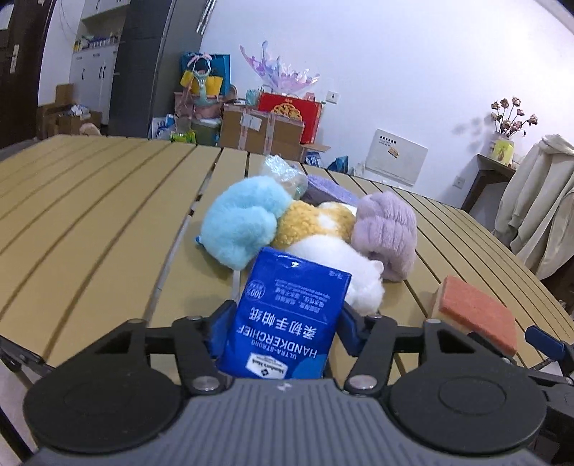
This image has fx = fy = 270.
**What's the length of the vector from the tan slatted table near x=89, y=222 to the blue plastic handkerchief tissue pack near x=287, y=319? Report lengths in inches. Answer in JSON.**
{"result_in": 9.2}

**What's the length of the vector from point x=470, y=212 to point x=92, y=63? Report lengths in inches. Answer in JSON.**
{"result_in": 154.4}

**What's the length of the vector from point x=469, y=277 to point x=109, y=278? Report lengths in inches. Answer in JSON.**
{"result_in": 16.8}

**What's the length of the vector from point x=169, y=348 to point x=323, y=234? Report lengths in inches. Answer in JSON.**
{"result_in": 5.7}

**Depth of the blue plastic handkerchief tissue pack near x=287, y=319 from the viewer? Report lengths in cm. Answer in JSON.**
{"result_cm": 12.8}

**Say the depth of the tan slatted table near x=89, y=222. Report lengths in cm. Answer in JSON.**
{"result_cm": 22.4}

